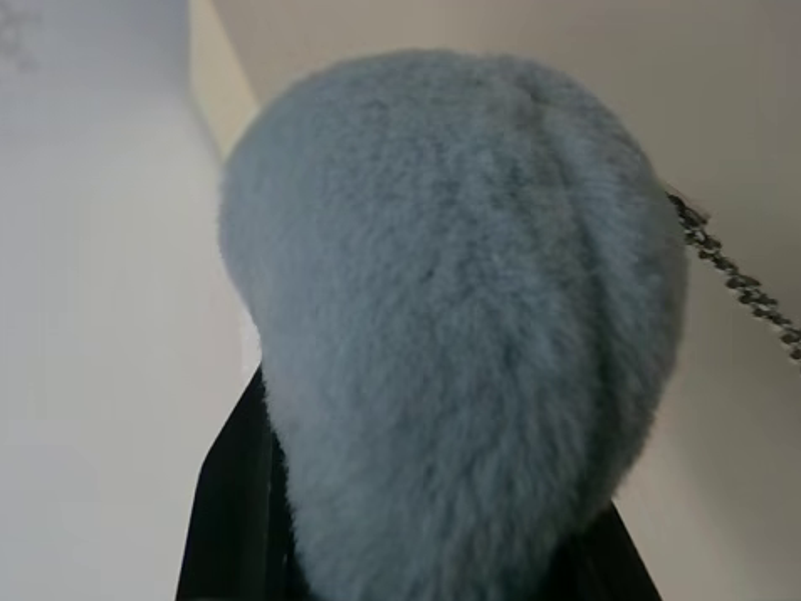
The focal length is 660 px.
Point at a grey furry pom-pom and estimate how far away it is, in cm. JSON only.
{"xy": [450, 338], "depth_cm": 5.7}
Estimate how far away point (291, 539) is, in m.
0.062
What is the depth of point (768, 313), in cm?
15.4
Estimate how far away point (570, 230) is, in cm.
6.3
